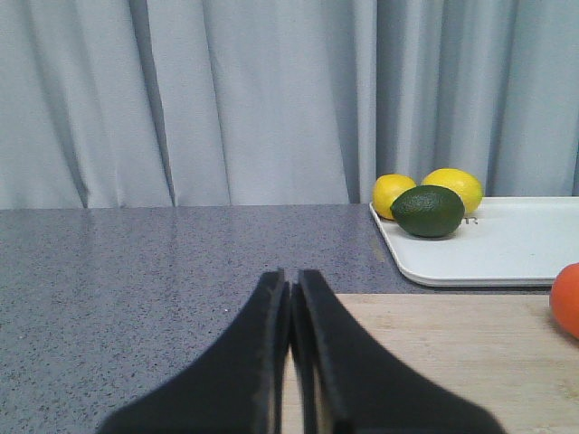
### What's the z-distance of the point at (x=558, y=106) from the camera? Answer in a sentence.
In camera coordinates, the point at (x=558, y=106) has a depth of 67.9 cm.

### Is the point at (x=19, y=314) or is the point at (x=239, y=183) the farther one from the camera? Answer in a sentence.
Given the point at (x=19, y=314) and the point at (x=239, y=183), the farther one from the lens is the point at (x=239, y=183).

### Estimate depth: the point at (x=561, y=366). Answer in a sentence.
As far as I can tell, the point at (x=561, y=366) is 30.2 cm from the camera.

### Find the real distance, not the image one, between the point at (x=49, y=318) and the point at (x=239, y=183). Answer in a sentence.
The Euclidean distance from the point at (x=49, y=318) to the point at (x=239, y=183) measures 35.7 cm.

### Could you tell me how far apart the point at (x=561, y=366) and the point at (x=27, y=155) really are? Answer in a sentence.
The vector from the point at (x=561, y=366) to the point at (x=27, y=155) has a length of 72.4 cm.

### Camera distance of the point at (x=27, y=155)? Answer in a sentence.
Seen from the camera, the point at (x=27, y=155) lies at a depth of 68.7 cm.

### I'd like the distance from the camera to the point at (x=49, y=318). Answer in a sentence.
The photo places the point at (x=49, y=318) at a depth of 40.5 cm.

